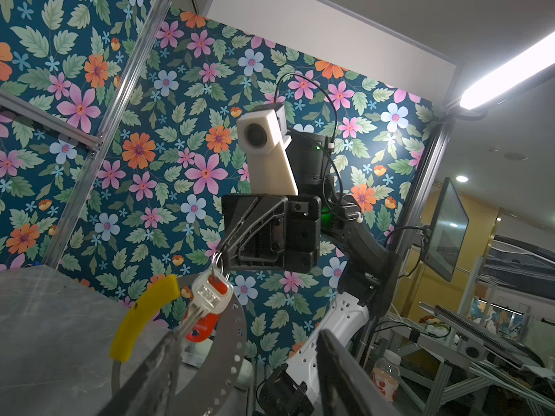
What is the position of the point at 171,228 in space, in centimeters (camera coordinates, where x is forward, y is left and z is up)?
(73.6, 35.4, -6.5)

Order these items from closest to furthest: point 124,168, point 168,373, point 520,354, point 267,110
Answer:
1. point 168,373
2. point 267,110
3. point 520,354
4. point 124,168

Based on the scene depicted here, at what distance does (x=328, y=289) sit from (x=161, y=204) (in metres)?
0.601

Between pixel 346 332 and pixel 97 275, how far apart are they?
76.9 cm

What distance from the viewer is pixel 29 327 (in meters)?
0.420

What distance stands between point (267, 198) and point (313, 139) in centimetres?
11.8

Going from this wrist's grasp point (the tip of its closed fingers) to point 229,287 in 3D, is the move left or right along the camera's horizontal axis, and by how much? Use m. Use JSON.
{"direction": "left", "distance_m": 0.021}

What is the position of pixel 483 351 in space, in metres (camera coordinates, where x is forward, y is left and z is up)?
(0.643, -0.507, -0.334)

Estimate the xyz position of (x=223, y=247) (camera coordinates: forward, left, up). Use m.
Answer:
(0.165, 0.040, -0.027)

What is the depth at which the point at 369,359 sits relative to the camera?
0.720 metres

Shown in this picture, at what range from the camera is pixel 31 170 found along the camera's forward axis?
54.6 cm

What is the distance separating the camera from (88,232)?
71.4 cm

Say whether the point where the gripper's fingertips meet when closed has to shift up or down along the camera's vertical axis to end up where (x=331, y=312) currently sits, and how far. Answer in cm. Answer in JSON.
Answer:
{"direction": "down", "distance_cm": 14.6}

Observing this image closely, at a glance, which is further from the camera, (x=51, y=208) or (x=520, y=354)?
(x=51, y=208)

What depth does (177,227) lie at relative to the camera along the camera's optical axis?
2.420 feet

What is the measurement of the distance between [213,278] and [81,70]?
0.770 m

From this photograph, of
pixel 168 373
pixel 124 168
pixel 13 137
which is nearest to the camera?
pixel 168 373

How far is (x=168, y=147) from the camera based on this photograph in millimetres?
748

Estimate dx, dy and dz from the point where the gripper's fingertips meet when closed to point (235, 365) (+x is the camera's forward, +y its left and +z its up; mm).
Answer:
(51, 15, -41)

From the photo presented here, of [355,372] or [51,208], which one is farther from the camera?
[51,208]

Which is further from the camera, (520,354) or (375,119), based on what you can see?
(375,119)

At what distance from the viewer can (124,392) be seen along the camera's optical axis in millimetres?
56

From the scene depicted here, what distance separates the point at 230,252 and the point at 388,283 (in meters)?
0.421

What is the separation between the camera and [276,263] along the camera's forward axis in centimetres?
21.6

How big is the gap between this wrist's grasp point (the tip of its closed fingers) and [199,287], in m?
0.064

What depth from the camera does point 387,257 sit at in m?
0.482

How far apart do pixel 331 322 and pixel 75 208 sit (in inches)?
32.87
